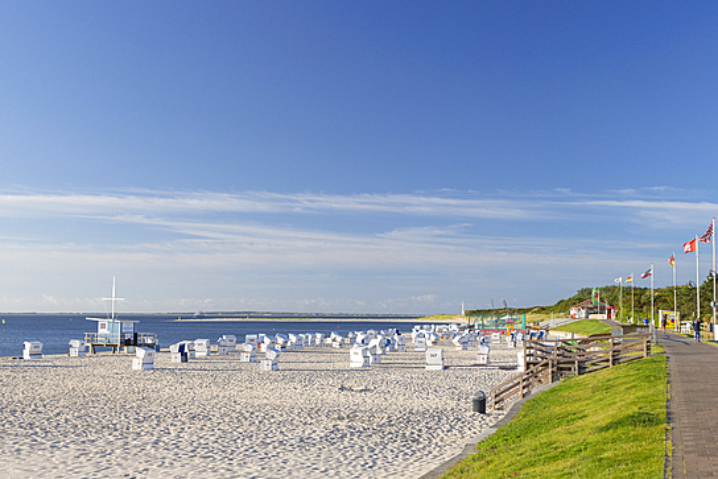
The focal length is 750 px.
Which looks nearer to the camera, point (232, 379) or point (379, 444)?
point (379, 444)

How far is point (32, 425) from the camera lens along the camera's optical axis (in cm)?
2052

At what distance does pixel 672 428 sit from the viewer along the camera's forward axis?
10306 millimetres

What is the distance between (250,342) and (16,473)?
136 ft

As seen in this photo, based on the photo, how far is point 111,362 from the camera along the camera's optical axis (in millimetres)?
47792

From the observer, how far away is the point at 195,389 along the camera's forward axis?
29.6 meters

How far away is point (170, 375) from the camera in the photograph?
36.9 metres

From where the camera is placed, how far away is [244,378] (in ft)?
113

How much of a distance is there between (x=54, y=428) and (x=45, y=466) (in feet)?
17.6

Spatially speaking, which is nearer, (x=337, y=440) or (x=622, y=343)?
(x=337, y=440)

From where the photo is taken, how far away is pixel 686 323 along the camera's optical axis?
2126 inches

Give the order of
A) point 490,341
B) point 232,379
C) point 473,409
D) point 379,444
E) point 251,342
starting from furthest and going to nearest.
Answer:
point 490,341, point 251,342, point 232,379, point 473,409, point 379,444

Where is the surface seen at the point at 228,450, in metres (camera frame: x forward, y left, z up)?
(16.28, 2.60, -4.38)

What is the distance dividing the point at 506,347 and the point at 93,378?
3417 cm

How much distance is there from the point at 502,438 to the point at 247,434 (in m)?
6.25

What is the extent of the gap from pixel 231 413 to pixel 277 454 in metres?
6.92

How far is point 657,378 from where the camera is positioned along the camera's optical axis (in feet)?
56.5

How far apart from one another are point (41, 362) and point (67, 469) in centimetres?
3601

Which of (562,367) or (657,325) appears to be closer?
(562,367)

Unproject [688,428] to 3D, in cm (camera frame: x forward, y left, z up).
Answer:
(1029, -474, -273)

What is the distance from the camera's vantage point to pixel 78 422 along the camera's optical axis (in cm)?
2090

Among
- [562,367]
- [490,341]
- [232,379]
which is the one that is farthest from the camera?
[490,341]

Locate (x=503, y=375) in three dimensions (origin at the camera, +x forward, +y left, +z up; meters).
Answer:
(34.96, -6.90, -6.44)
